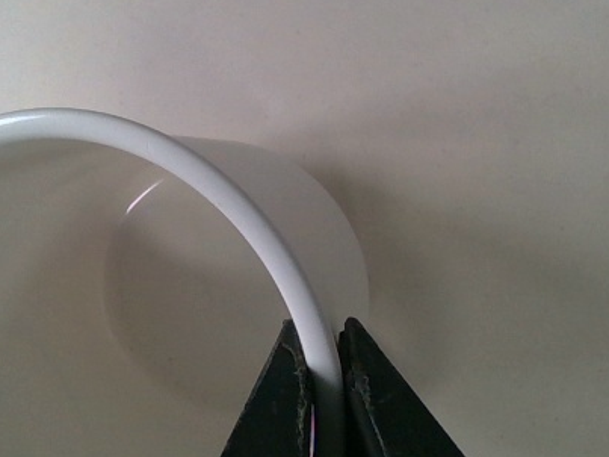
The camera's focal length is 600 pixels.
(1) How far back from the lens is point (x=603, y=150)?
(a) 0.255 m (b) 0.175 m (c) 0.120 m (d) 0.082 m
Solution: (b)
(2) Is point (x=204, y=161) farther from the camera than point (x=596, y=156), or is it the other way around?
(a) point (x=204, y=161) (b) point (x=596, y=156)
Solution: (b)
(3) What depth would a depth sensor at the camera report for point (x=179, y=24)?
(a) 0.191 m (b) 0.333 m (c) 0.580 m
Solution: (a)
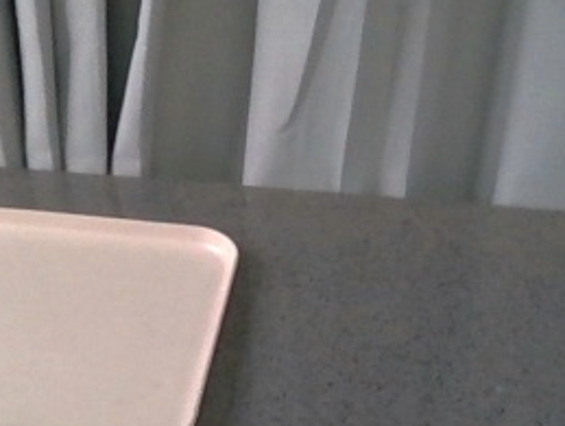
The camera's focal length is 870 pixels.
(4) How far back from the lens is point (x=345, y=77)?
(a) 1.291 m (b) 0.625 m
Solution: (b)
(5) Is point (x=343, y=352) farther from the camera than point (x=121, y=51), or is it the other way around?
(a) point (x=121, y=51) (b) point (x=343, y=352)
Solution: (a)
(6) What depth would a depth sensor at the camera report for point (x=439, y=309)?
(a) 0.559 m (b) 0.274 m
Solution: (a)
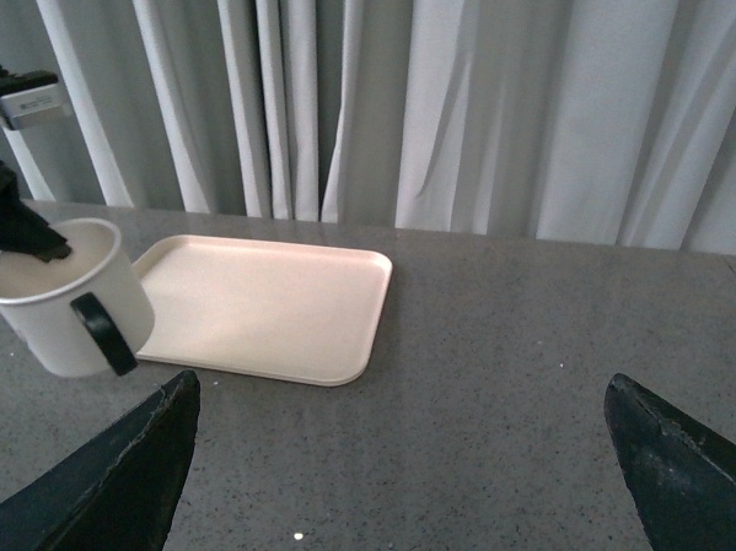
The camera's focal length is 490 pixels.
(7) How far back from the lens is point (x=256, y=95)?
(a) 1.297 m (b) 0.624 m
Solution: (b)
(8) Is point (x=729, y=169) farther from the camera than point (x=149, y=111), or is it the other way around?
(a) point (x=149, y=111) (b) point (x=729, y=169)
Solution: (a)
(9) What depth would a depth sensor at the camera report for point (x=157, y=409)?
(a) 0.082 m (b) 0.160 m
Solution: (a)
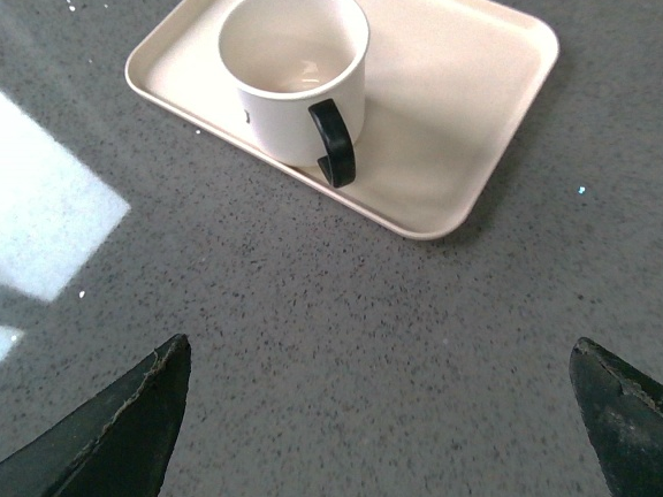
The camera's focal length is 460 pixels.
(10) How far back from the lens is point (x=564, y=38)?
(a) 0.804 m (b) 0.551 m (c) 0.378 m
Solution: (c)
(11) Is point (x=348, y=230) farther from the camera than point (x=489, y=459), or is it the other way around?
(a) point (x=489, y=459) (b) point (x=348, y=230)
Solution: (b)
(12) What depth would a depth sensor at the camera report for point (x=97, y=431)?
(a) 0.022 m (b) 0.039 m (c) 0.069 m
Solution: (c)
